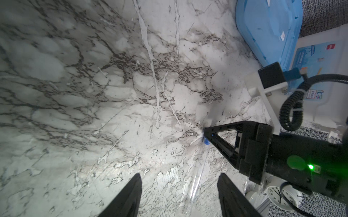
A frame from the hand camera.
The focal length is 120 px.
[request] distance from fingertips to the tube @ <199, 173>?
[reply] 17.5 cm.
